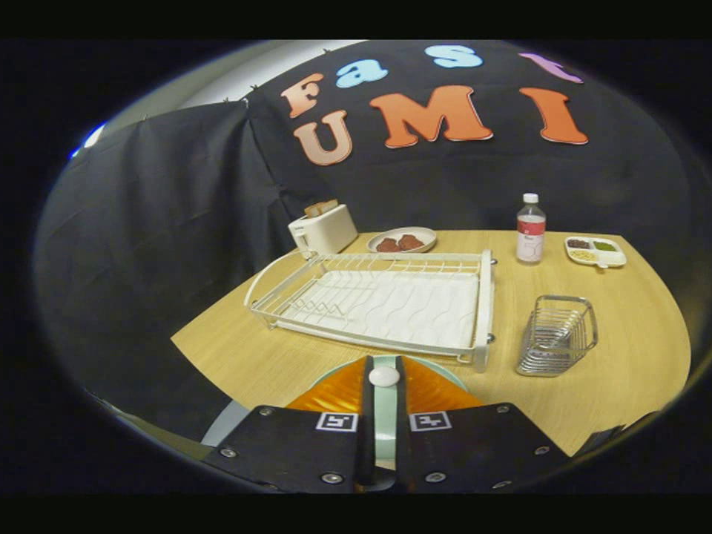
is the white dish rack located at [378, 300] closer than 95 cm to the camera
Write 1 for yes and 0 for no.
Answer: 1
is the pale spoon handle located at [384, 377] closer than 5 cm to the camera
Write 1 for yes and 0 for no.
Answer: 0
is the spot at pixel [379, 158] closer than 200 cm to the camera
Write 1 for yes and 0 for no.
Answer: 1
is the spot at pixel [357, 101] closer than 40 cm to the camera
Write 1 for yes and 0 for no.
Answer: 0
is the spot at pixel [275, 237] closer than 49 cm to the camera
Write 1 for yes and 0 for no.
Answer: 0
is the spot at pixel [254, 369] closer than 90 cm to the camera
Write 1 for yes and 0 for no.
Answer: 1
